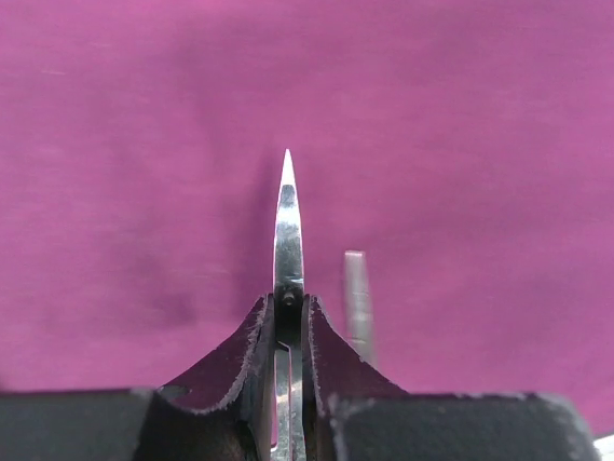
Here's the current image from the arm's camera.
Euclidean the surface at [187, 91]–the surface at [451, 0] = 93 mm.
distance camera to the slim silver scissors = 136 mm.
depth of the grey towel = Not found.
